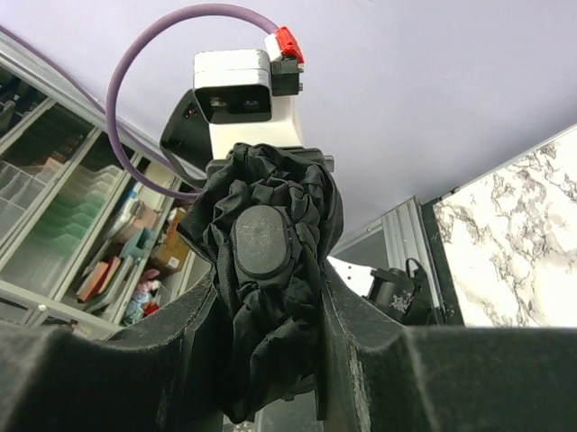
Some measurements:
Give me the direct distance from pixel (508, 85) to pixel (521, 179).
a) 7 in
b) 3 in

a

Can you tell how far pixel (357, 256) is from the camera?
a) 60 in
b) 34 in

b

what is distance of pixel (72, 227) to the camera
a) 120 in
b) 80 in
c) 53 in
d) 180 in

b

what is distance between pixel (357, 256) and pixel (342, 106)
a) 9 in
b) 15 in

b

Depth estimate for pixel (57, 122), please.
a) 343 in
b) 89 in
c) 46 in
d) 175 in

b

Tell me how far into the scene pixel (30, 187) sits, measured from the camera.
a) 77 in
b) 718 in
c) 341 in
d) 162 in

a

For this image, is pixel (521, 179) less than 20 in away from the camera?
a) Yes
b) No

b

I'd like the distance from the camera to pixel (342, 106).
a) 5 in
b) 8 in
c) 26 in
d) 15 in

c

